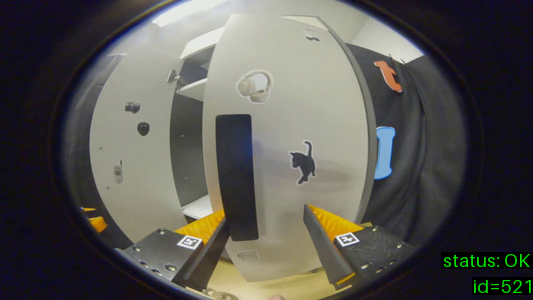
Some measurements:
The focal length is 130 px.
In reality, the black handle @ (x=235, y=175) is 3.0 centimetres wide.
